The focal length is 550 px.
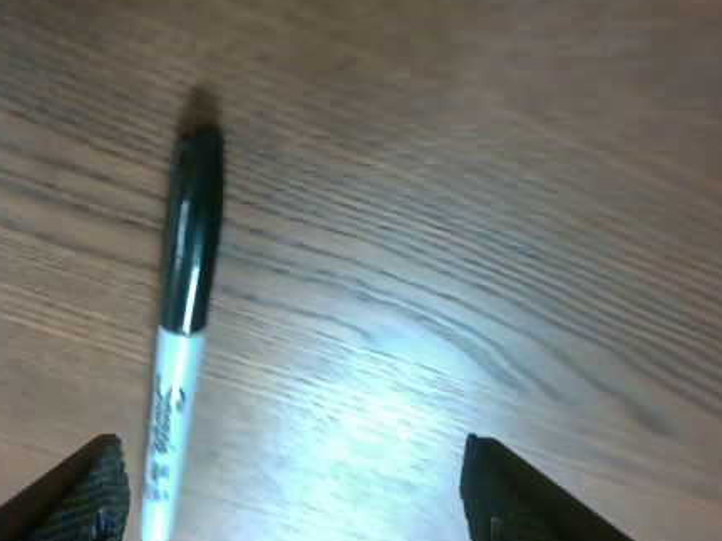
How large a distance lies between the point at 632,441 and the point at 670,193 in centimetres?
8.1

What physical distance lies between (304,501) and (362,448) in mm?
29

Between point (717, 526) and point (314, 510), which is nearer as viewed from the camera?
point (314, 510)

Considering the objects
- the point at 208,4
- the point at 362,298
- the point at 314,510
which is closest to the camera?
the point at 208,4

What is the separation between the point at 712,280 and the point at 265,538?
0.157 m

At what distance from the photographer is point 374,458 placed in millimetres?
173

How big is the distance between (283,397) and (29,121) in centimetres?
9.9

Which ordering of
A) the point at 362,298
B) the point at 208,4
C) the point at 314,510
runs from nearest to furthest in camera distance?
the point at 208,4
the point at 362,298
the point at 314,510

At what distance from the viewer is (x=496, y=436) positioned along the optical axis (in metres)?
0.174

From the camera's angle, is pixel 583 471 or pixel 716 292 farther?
pixel 583 471

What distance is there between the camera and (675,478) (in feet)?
0.621

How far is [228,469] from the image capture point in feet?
0.553

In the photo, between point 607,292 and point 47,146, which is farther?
point 607,292

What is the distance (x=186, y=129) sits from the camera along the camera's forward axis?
0.124 meters

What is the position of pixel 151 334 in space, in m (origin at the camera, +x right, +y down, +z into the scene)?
(-0.058, 0.018, 0.145)

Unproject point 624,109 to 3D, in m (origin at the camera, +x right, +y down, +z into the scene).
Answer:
(0.061, -0.038, 0.135)

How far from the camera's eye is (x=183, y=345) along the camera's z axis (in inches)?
5.32

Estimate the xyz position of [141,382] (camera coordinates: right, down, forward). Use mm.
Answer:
(-64, 33, 151)

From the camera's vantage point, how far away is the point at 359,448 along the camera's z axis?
0.170 metres

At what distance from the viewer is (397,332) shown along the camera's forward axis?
0.504ft

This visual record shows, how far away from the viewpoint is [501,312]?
15.5 cm

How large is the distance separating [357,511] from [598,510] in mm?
81

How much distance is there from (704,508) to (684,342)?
0.071m
